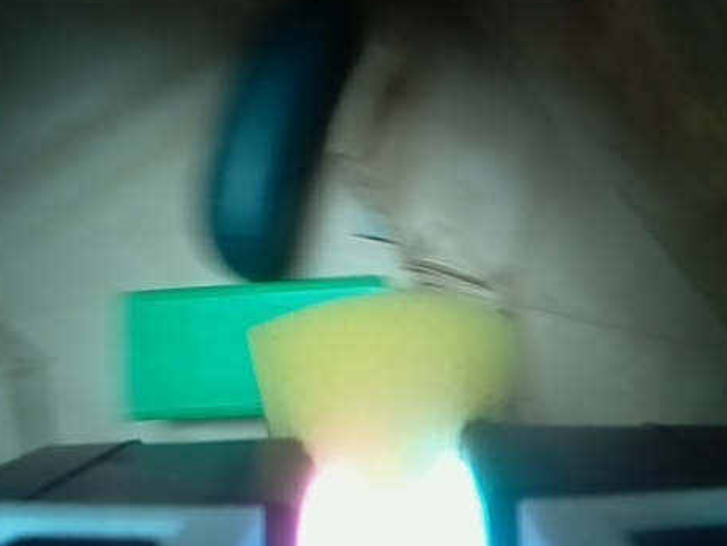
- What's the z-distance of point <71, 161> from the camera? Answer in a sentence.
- The camera is 13.8cm from point <71, 161>.
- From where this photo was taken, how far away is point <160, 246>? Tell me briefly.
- Roughly 13.5cm.
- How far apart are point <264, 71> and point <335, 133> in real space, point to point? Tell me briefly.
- About 2.3cm apart.
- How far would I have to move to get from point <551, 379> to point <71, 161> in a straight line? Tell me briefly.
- roughly 13.6cm
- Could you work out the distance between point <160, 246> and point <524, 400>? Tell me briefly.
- About 9.9cm.
